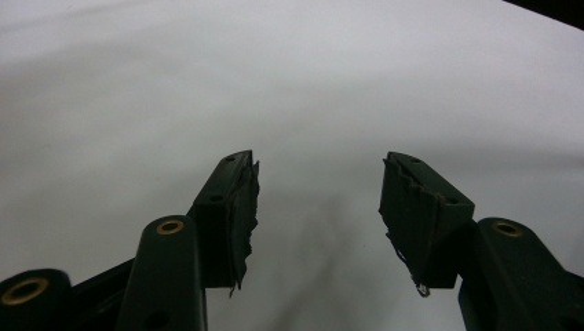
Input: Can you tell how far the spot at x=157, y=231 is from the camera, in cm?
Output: 7.0 cm.
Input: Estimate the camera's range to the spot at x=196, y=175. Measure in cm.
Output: 18.1 cm.
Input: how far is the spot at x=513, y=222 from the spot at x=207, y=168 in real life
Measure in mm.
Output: 156 mm.
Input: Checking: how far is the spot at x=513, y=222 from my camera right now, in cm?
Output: 7.1 cm.
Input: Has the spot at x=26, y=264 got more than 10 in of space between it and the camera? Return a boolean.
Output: False
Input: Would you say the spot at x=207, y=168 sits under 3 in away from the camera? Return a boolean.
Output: False
